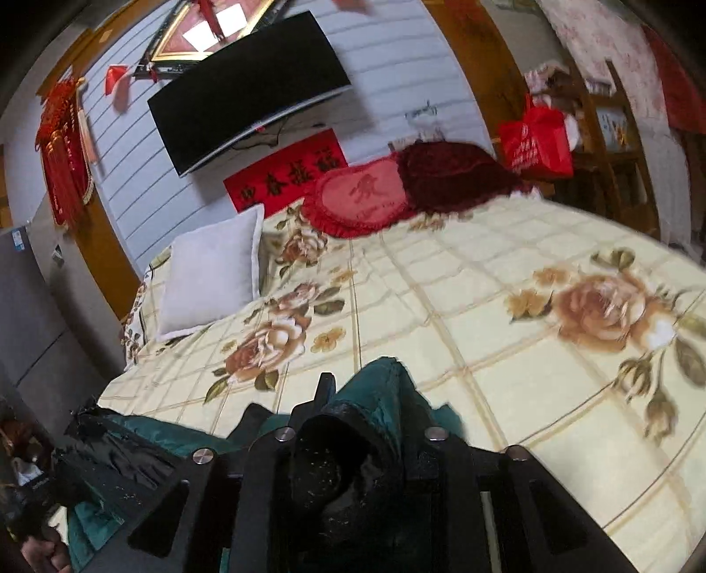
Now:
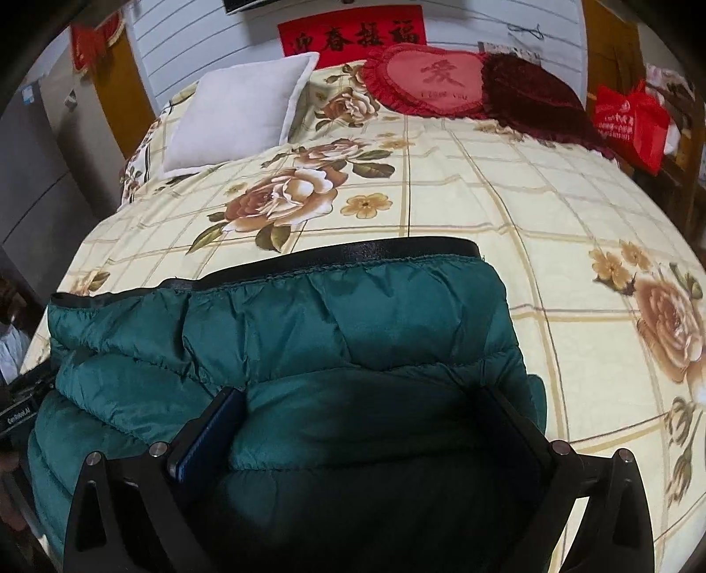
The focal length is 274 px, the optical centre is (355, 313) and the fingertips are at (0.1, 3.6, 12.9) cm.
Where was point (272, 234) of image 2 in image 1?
[266, 379]
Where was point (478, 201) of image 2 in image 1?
[407, 306]
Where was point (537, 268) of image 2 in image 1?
[457, 338]
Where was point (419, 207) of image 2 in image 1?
[365, 328]
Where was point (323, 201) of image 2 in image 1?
[297, 344]
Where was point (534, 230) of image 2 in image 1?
[453, 308]
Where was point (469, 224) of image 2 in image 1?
[402, 328]
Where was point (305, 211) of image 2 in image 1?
[285, 355]
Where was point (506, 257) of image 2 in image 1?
[431, 342]
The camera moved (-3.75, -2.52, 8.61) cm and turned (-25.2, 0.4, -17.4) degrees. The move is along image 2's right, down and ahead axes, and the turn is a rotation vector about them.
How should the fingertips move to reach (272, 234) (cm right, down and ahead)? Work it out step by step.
Match in image 1: (266, 379)
Lens distortion: small
With the camera's turn undone = (266, 379) rotated by (25.2, -0.4, 17.4) degrees = (265, 228)
Parallax in x = 265 - 272 = -7 px, too small to triangulate
Estimated depth ≈ 28.0 cm
Right of the camera ≈ -9.0 cm
Down from the camera ≈ -8.7 cm
From the fingertips = (right, down, depth) - fingertips = (-9.0, -8.7, 28.0) - (0.1, 3.6, 12.9) = (-9.1, -12.3, 15.1) cm
Would closing now pinch that exact spot? no
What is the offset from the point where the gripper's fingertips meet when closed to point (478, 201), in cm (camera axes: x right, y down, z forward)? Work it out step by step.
Match in image 1: (407, 306)
Lens distortion: too large to triangulate
Estimated depth ≈ 25.7 cm
Right of the camera ≈ 13.4 cm
Down from the camera ≈ -12.2 cm
From the fingertips = (right, down, depth) - fingertips = (13.4, -12.2, 25.7) - (0.1, 3.6, 12.9) = (13.3, -15.8, 12.8) cm
Would closing now pinch that exact spot? no
